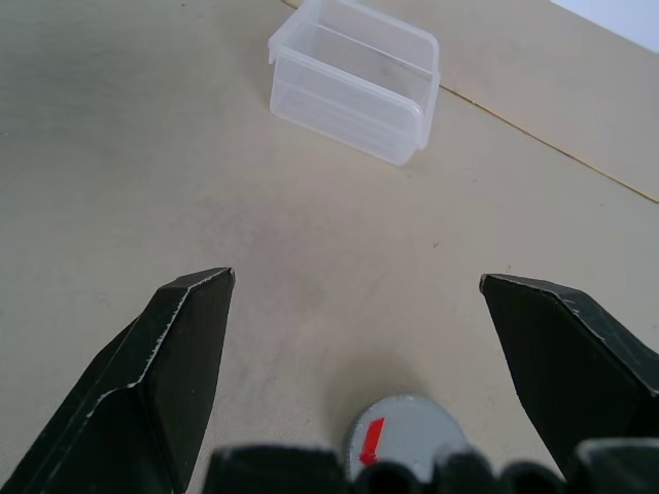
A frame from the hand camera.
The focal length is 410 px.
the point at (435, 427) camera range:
16.7 centimeters
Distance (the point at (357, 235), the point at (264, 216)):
5.3 centimeters
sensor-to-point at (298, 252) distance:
20.9 centimeters
